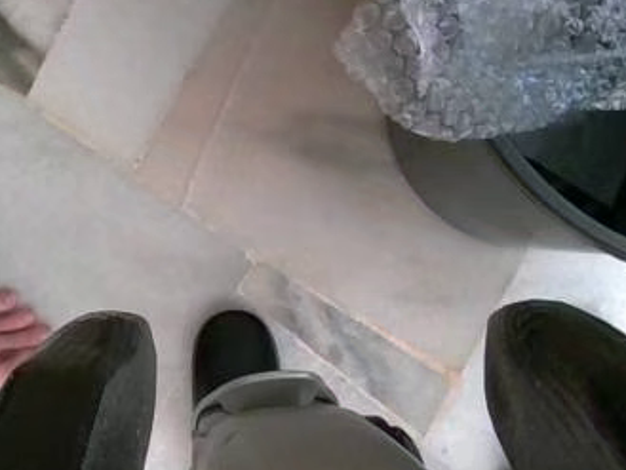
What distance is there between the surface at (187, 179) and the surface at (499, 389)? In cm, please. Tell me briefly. The estimated distance from the surface at (499, 389) to the surface at (187, 179) is 55.7 cm.
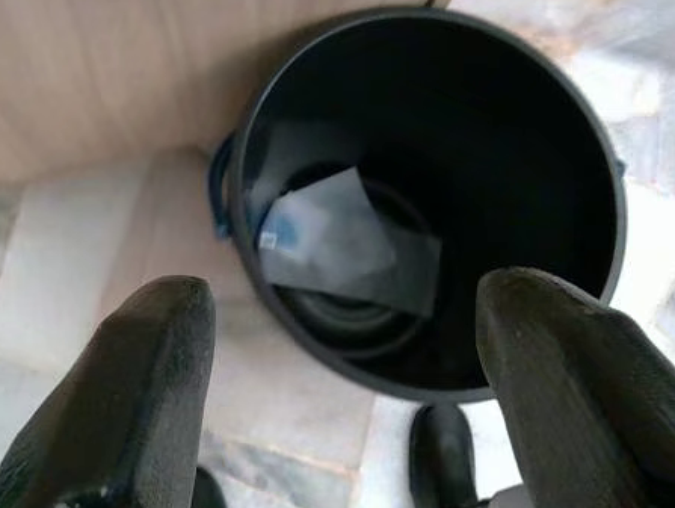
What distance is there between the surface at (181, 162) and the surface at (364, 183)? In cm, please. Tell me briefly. The estimated distance from the surface at (364, 183) to the surface at (181, 162) is 21.2 cm.
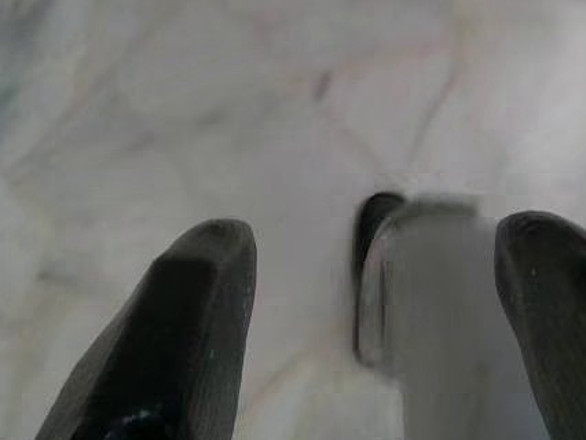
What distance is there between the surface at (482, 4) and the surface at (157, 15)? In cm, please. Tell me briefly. The estimated distance from the surface at (157, 15) to the surface at (482, 4) is 37.4 cm.
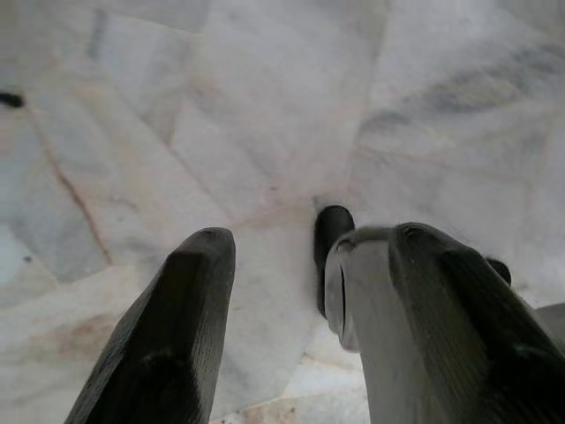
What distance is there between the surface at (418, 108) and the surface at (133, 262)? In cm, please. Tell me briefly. The estimated distance from the surface at (133, 262) to the surface at (418, 108) is 59.6 cm.
